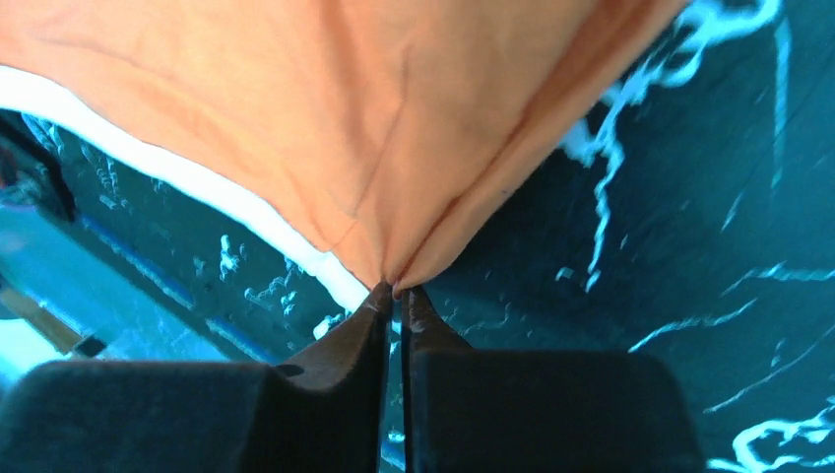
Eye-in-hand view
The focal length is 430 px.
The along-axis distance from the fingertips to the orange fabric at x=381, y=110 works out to 1.7 cm.
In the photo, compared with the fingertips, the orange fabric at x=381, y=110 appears higher.
